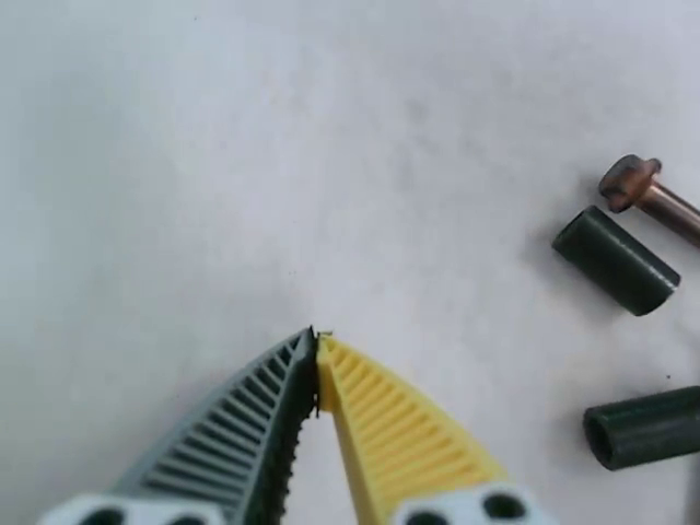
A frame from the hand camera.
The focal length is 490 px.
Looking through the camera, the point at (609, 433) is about 0.146 metres away.
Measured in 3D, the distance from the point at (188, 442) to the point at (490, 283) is 0.114 metres.
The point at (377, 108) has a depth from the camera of 0.189 metres.
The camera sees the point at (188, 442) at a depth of 0.091 metres.
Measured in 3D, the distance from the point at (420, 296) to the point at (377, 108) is 0.074 metres.
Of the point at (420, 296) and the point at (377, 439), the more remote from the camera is the point at (420, 296).
